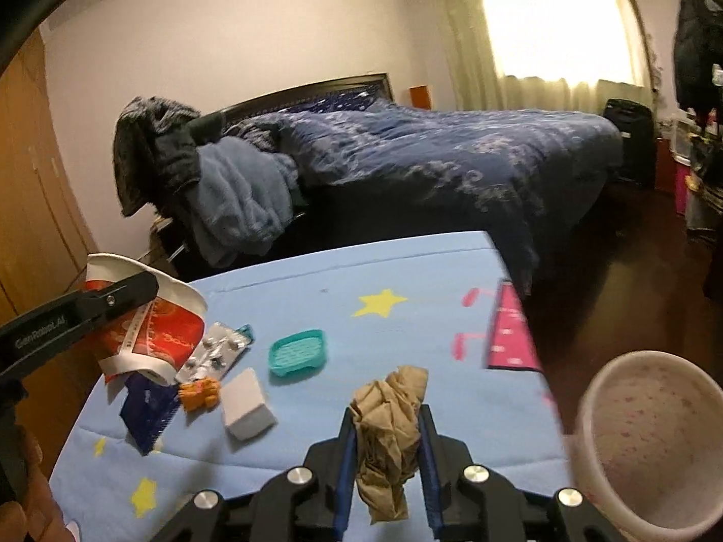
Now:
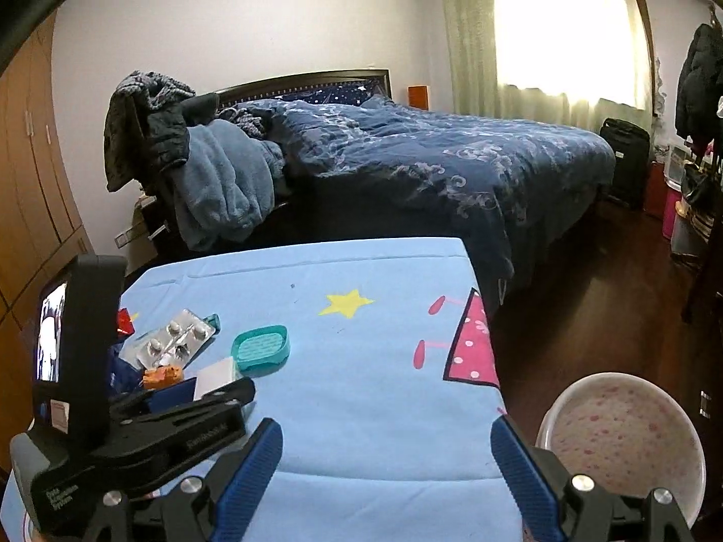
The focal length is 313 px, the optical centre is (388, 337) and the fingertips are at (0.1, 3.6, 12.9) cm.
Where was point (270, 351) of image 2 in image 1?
[309, 355]
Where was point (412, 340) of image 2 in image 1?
[449, 333]
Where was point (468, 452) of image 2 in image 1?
[517, 437]
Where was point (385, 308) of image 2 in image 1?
[419, 304]
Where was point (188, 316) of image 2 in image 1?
[221, 329]
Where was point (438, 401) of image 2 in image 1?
[483, 389]
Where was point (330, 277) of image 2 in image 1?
[360, 279]
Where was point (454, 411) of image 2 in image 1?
[500, 398]
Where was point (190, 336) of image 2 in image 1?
[224, 348]
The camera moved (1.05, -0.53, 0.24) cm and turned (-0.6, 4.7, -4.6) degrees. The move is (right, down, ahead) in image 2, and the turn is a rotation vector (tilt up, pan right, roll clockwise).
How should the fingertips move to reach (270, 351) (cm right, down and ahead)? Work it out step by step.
Same point in image 1: (309, 355)
Lens distortion: too large to triangulate
Estimated depth ≈ 24.3 cm
Right of the camera ≈ -9.7 cm
Down from the camera ≈ 1.2 cm
Offset = (right, down, depth) − fingertips = (-9.7, 1.2, 24.3) − (0.1, 3.6, 12.9) = (-9.8, -2.4, 11.4) cm
Would the fingertips close on that exact spot? no
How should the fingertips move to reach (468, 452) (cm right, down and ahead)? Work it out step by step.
Same point in image 1: (517, 437)
Lens distortion: too large to triangulate
Estimated depth ≈ 17.4 cm
Right of the camera ≈ 4.8 cm
Down from the camera ≈ 6.9 cm
Offset = (right, down, depth) − fingertips = (4.8, 6.9, 17.4) − (0.1, 3.6, 12.9) = (4.7, 3.3, 4.5) cm
Would the fingertips close on that exact spot? no
